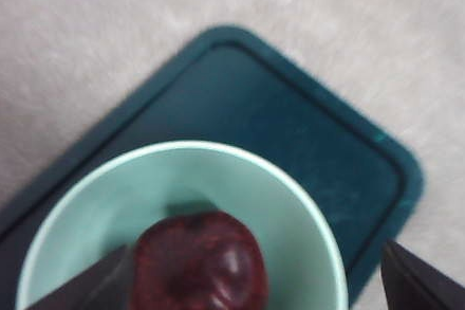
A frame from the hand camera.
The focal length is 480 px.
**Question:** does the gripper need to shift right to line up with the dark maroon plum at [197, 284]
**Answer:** No

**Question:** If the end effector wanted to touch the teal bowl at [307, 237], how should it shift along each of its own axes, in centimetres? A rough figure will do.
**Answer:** Right 2 centimetres; down 4 centimetres; forward 8 centimetres

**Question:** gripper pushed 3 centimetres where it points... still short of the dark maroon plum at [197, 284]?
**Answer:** Yes

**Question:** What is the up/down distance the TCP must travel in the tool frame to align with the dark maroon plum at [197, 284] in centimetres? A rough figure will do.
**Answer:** Down 4 centimetres

